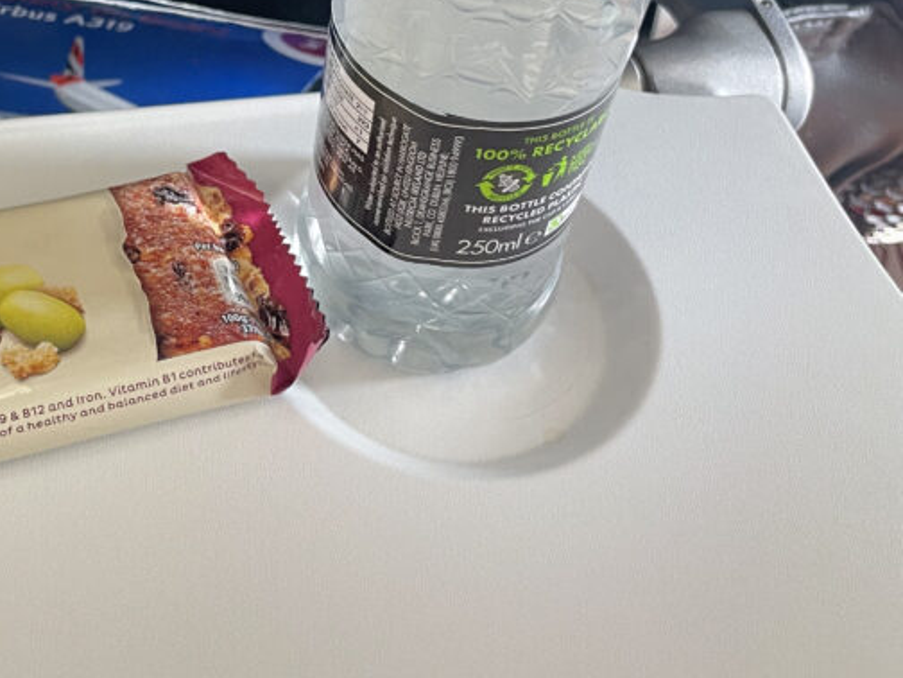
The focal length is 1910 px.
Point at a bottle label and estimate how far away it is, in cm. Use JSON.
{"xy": [448, 169], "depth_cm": 29.6}
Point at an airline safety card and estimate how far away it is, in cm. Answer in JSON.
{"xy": [63, 52], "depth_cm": 41.8}
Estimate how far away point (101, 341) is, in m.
0.313
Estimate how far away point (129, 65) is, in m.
0.418
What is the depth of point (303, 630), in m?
0.292
